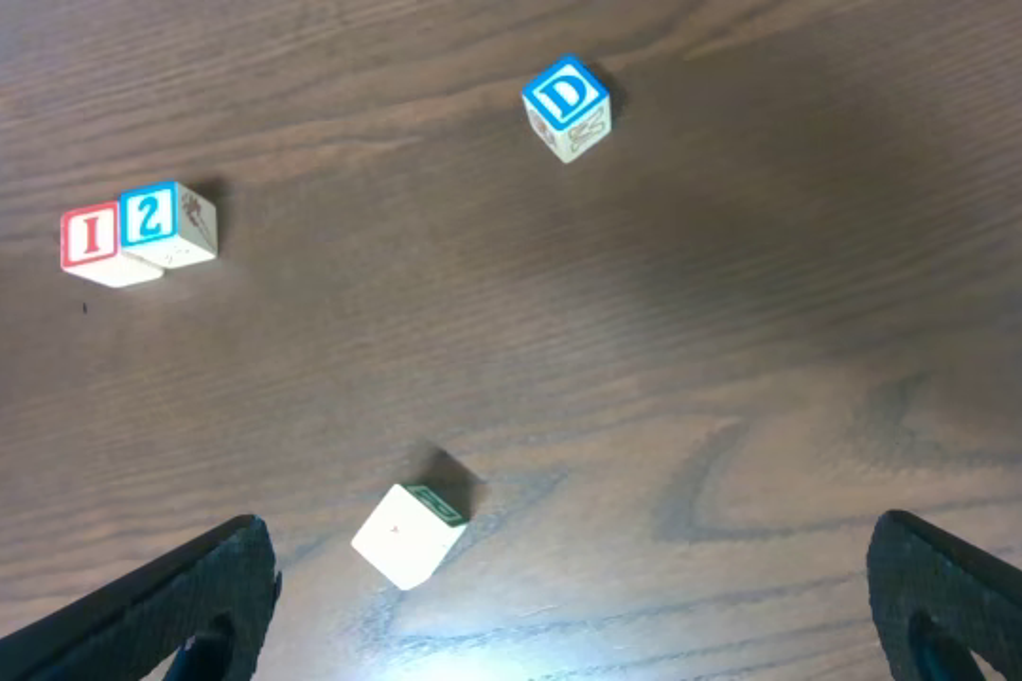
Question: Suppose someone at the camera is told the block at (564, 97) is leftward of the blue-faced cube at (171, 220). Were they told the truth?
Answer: no

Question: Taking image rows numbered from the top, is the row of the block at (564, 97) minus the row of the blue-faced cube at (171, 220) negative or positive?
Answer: negative

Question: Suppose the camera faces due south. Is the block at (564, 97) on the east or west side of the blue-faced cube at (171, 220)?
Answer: west

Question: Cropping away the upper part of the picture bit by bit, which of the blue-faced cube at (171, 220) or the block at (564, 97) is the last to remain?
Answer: the blue-faced cube

